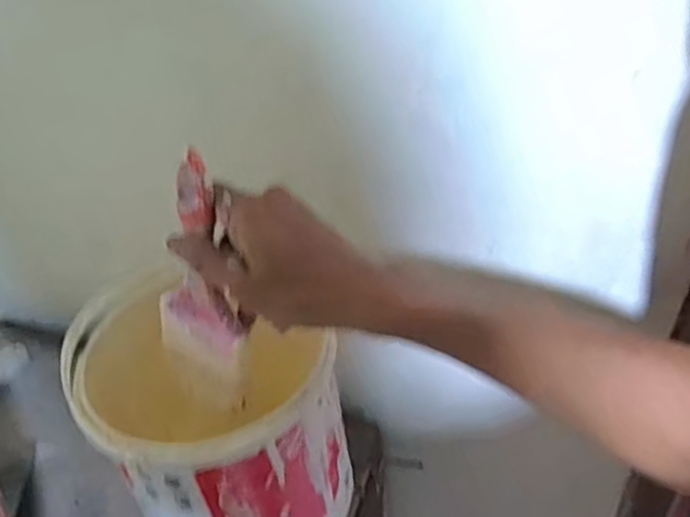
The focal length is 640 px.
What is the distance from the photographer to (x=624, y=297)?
443 mm

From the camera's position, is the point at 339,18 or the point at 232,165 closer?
the point at 339,18

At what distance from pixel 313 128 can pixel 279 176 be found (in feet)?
0.180

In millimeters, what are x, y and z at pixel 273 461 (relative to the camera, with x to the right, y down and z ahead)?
(-46, 131, 412)

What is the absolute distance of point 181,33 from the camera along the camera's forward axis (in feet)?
1.578

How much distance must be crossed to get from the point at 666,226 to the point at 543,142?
0.093 metres

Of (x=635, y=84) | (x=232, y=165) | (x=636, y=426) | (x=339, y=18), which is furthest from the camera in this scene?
(x=232, y=165)

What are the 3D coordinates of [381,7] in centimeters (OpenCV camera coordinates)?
(2.4, -16.2, 41.2)

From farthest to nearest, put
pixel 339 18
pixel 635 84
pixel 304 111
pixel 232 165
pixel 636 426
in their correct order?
pixel 232 165 > pixel 304 111 > pixel 339 18 > pixel 635 84 > pixel 636 426

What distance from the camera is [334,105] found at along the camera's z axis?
0.459 meters

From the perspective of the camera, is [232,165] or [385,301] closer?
[385,301]

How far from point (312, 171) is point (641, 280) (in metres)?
0.247

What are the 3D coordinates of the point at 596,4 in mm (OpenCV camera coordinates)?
(143, -145, 364)

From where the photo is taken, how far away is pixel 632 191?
40.6cm

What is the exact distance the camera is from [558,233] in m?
0.444

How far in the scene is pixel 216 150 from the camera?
52.2cm

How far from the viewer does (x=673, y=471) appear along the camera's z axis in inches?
12.84

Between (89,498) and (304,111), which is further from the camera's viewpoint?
(89,498)

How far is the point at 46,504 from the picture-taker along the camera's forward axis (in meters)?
0.555

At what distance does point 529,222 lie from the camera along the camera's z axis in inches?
17.68

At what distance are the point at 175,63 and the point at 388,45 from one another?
0.177 m

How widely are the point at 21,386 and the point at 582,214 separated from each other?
22.37 inches

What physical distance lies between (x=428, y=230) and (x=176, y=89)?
0.228 meters
